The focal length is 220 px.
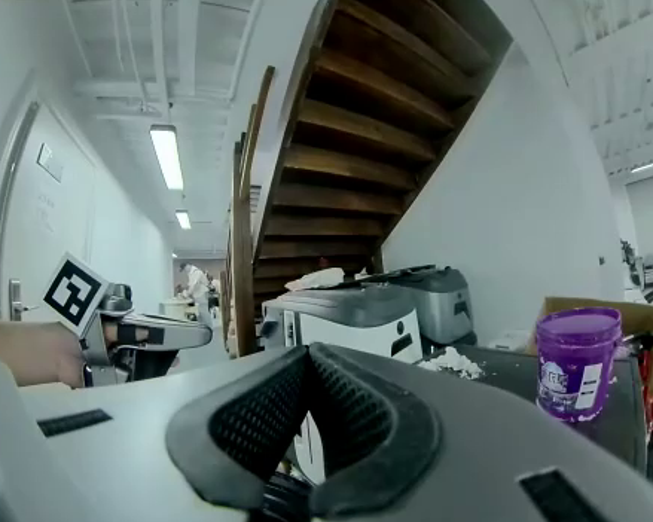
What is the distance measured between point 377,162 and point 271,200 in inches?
31.63

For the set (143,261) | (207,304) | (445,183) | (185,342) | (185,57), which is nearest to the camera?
(185,342)

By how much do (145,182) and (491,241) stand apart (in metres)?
3.87

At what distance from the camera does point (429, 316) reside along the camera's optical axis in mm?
1212

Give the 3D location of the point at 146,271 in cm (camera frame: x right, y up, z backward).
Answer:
(-271.2, -21.3, -283.8)

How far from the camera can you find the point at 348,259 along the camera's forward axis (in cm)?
221.4

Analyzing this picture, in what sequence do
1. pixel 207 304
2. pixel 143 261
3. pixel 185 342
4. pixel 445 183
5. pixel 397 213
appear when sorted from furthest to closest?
1. pixel 207 304
2. pixel 143 261
3. pixel 397 213
4. pixel 445 183
5. pixel 185 342

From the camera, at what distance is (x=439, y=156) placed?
1522mm

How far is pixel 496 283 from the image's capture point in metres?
1.28

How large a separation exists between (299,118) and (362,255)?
1506 millimetres

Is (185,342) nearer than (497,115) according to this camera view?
Yes

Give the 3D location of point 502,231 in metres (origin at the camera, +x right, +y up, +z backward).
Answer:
(1.114, 0.165, -1.227)

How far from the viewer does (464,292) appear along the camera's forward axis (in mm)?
1308

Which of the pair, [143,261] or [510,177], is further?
[143,261]

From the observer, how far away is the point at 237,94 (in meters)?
1.19

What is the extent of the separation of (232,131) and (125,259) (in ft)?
6.42

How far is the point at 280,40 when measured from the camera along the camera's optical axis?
2.773ft

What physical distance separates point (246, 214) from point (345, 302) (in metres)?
1.29

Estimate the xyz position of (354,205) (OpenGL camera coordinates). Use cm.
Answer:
(21.7, 41.6, -166.7)

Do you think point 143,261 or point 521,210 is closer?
point 521,210

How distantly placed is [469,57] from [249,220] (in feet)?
6.57

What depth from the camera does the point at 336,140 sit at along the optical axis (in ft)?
4.00

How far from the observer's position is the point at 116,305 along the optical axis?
0.624 feet
